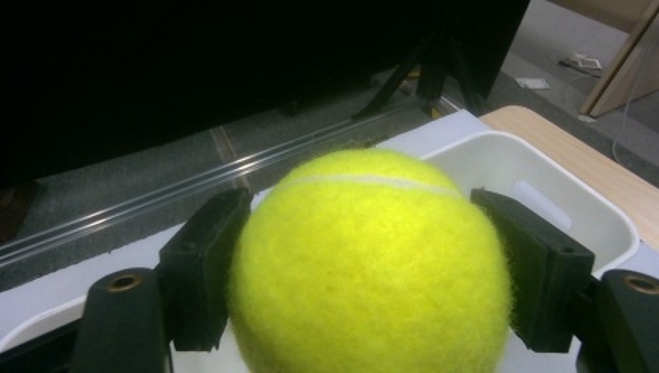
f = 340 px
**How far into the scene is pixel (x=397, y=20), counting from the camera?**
123 centimeters, roughly.

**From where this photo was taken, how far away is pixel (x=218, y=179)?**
About 120 centimeters.

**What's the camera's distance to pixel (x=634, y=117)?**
140 centimeters, roughly.

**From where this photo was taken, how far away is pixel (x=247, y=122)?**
I'd estimate 140 centimeters.

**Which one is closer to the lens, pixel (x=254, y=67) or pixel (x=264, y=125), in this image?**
Pixel (x=254, y=67) is the nearer one.

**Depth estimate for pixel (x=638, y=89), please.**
139 centimeters, roughly.

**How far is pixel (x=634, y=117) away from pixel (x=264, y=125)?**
I'd say 154 centimeters.

